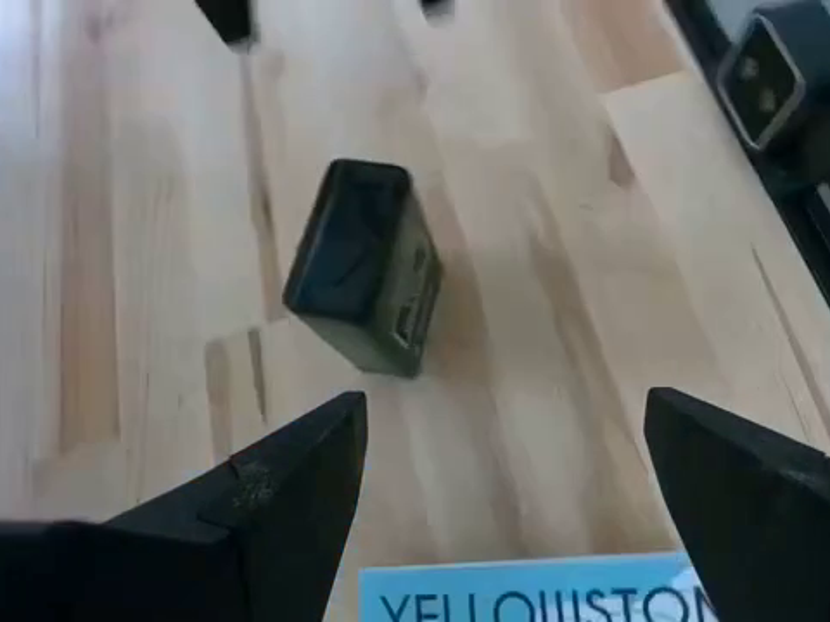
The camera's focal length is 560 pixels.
[request] Is the flat blue packet located at column 533, row 595 found on the right side of the jaws from the camera's view? True or false?
[reply] True
[request] For the flat blue packet located at column 533, row 595, give the up-or-down offset from the gripper's boresight in the wrist image. A rough figure will do.
[reply] 112 millimetres down
